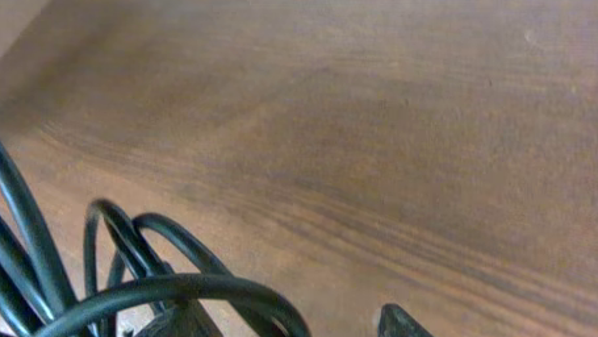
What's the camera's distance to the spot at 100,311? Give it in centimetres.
9.4 cm
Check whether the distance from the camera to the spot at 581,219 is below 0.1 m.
no
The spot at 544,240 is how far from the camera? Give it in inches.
10.5 in
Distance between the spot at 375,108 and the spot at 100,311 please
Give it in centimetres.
31.4 cm
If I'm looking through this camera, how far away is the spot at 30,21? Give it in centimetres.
84.1 cm
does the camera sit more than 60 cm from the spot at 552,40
no
